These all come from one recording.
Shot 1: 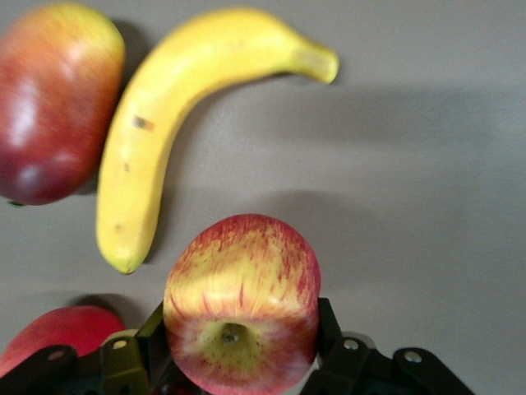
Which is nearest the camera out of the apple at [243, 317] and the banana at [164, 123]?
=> The apple.
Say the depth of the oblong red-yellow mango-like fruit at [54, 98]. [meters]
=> ~0.163 m.
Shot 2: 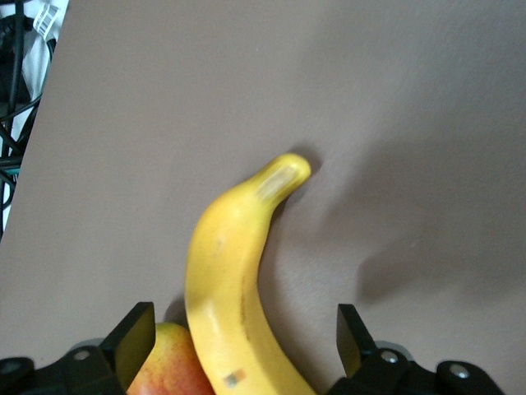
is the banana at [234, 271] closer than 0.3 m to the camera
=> Yes.
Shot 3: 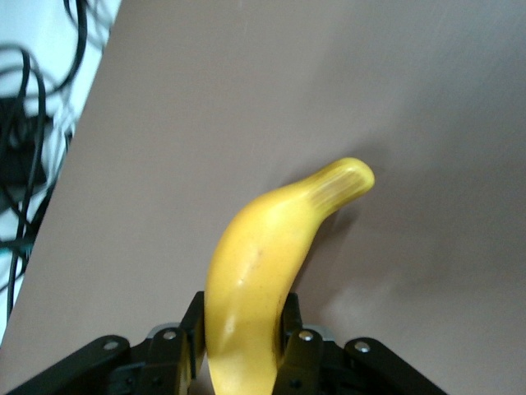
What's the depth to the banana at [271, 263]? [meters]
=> ~0.129 m.
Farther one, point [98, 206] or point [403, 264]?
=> Point [98, 206].
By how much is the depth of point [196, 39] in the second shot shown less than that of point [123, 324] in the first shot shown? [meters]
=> 0.067 m.
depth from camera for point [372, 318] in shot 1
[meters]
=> ~0.232 m.
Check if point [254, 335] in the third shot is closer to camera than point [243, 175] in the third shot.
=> Yes.
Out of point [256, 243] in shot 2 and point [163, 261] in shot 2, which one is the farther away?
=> Point [163, 261] in shot 2.
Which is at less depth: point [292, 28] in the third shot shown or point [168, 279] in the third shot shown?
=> Point [292, 28] in the third shot shown.
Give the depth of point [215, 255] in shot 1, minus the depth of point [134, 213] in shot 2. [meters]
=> -0.089 m.
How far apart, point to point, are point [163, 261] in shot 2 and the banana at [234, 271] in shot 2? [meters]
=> ~0.076 m.
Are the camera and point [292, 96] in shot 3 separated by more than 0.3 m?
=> No.
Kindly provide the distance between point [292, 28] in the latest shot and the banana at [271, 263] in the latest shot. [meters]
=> ~0.123 m.
